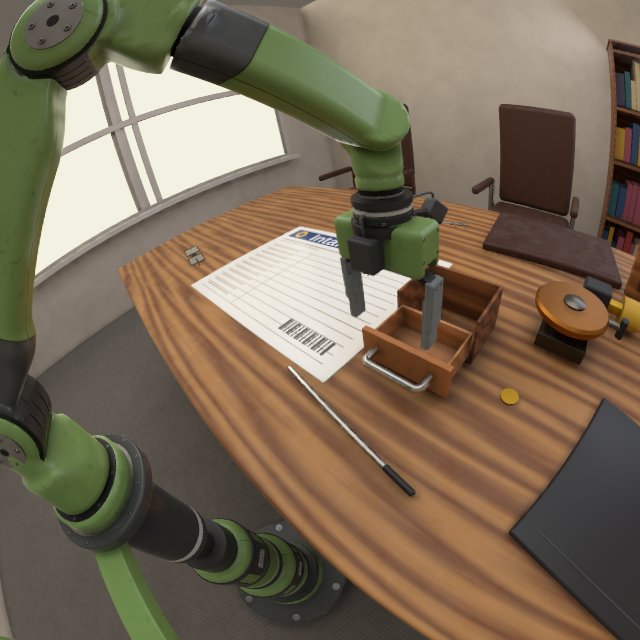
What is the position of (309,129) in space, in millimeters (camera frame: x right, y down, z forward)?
(-139, -2527, 3408)

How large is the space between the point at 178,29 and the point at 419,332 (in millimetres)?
613

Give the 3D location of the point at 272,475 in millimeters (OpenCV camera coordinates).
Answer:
(-77, 252, 436)

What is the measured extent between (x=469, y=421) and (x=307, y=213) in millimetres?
1264

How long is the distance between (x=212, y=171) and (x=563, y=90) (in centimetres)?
354.1

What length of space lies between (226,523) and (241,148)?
345.4cm

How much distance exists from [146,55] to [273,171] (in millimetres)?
3653

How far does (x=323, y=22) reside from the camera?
2412mm

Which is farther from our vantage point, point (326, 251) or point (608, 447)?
point (326, 251)

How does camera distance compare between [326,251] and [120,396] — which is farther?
[120,396]

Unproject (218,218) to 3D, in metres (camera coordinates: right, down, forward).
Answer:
(-0.647, -0.647, 1.755)

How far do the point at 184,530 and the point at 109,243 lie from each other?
9.666ft

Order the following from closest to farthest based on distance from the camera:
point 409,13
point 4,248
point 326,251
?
point 4,248 < point 326,251 < point 409,13

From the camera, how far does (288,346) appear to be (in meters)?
0.673

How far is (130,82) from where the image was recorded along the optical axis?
1791 mm

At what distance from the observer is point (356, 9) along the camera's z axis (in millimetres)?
2056

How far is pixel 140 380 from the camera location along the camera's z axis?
182.1cm

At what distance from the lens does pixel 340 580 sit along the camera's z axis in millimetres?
749

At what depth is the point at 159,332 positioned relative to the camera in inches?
32.84

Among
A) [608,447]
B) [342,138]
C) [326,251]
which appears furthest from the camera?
[326,251]

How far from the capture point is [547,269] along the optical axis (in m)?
0.725

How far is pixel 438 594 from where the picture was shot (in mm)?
244

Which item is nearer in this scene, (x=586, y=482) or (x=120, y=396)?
(x=586, y=482)
